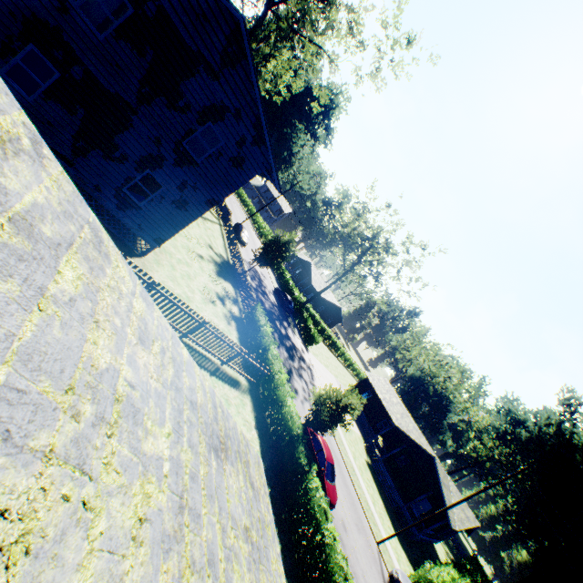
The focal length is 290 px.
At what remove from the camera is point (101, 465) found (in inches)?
60.2

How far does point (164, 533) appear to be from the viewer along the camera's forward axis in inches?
73.6

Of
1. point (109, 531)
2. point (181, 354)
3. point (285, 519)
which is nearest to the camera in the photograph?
point (109, 531)

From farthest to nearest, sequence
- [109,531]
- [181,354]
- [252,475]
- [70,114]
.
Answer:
[70,114]
[252,475]
[181,354]
[109,531]

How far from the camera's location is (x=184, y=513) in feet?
7.22

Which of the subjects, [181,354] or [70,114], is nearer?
[181,354]

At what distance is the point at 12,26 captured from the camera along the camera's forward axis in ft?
31.6

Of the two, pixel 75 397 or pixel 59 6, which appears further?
pixel 59 6

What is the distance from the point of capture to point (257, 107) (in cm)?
1293

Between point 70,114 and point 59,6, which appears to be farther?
point 70,114

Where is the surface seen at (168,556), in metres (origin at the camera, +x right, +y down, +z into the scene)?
(-0.77, 1.66, 1.83)

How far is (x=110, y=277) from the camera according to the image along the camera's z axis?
229cm

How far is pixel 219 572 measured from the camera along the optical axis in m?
2.45

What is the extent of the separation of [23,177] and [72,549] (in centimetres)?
190

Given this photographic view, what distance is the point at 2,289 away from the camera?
129cm

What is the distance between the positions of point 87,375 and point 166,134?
13806 millimetres

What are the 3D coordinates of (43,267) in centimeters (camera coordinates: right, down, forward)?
(-135, -13, 159)

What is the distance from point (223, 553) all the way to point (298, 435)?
14039 millimetres

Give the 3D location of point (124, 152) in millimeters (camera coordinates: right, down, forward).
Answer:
(-7204, -5987, 12562)

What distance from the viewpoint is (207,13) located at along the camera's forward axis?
10719 mm

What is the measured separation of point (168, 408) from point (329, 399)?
1717cm

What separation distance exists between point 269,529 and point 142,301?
13.9 ft

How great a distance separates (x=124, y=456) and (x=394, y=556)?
100 feet
